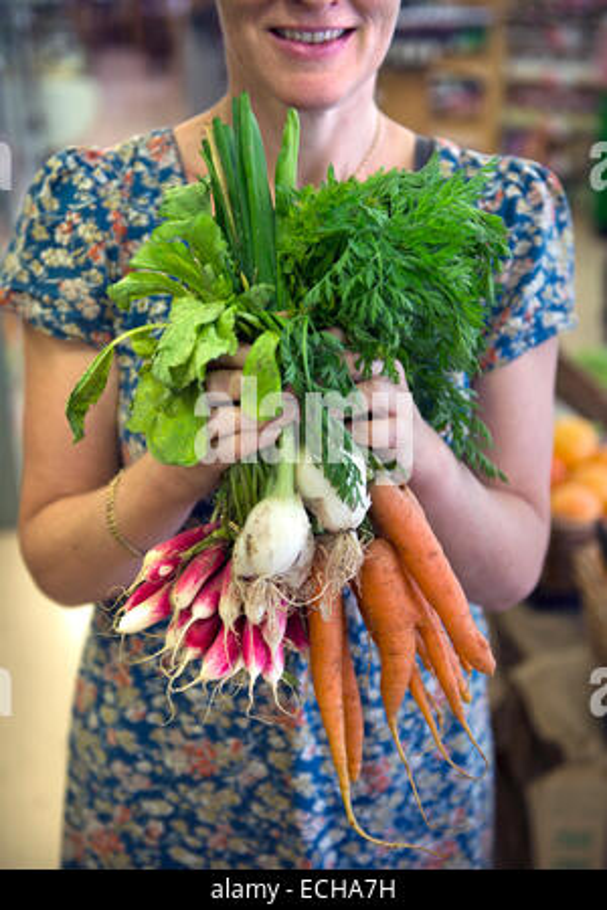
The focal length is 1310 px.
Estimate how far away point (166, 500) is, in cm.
84.4
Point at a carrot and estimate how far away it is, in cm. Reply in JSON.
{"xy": [334, 690], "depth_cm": 90.7}
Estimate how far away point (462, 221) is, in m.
0.802
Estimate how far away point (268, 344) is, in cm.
75.2
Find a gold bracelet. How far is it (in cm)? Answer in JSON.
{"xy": [112, 518], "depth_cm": 89.0}
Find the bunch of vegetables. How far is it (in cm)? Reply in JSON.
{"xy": [310, 478], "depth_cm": 80.5}
